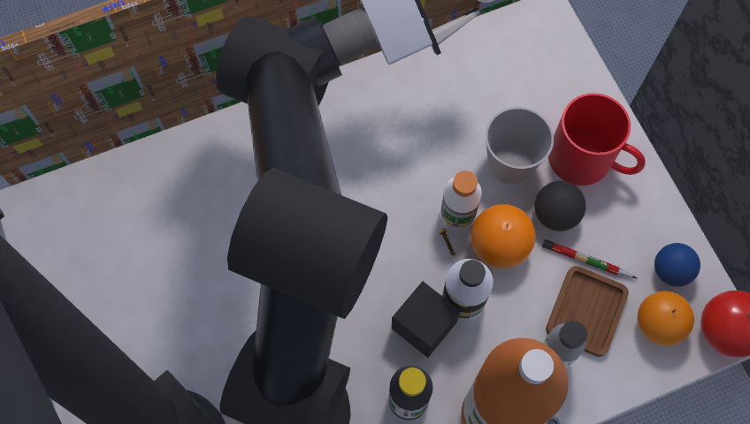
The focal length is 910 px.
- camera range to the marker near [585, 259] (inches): 47.1
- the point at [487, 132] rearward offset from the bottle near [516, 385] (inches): 12.3
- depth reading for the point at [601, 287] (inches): 46.9
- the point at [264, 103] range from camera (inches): 37.4
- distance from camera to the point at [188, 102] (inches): 55.3
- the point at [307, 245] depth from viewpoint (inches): 29.3
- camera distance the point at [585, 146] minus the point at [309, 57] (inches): 8.8
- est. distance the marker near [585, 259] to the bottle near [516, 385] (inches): 14.6
